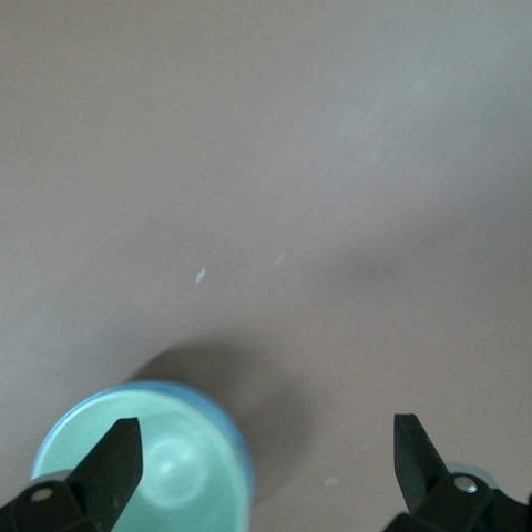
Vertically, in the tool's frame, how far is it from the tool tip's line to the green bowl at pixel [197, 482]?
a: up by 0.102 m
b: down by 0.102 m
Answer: b
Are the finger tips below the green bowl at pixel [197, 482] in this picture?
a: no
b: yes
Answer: a
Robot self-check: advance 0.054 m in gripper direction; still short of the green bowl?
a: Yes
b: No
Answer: a
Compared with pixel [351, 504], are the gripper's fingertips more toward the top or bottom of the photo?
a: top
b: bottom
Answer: a
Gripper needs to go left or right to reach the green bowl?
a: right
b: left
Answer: b
